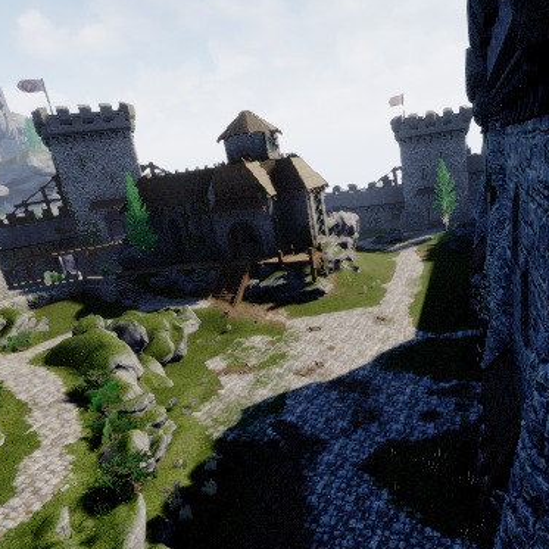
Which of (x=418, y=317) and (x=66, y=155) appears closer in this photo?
(x=418, y=317)

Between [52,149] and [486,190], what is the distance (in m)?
57.2

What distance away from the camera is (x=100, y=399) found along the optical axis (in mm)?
25270

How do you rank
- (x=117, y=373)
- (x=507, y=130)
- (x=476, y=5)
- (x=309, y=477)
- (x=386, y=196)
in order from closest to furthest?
(x=476, y=5) → (x=507, y=130) → (x=309, y=477) → (x=117, y=373) → (x=386, y=196)

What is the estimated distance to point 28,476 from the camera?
1965 centimetres

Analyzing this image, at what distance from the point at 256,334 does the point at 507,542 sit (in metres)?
30.0

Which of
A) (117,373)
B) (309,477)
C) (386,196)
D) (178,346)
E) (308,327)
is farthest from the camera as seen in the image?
(386,196)

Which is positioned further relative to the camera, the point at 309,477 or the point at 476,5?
the point at 309,477

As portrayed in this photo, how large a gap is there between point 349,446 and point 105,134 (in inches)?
2346

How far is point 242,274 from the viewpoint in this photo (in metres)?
45.0

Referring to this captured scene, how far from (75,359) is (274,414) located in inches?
522

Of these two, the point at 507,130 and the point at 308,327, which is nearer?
the point at 507,130

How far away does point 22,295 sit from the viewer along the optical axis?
157 feet

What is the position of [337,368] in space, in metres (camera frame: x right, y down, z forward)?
(4.09, 6.02, 29.04)

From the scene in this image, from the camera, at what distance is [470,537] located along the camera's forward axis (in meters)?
14.6

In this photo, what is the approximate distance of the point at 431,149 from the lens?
72033 mm

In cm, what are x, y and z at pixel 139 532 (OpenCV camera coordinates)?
(-428, 832, 1509)

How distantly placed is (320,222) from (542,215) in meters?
44.3

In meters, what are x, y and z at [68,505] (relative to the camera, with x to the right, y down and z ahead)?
(-7.42, 8.52, 17.62)

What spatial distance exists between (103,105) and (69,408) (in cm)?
5209

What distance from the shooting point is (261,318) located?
1589 inches

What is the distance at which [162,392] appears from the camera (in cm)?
2930

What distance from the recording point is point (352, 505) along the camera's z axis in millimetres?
17290
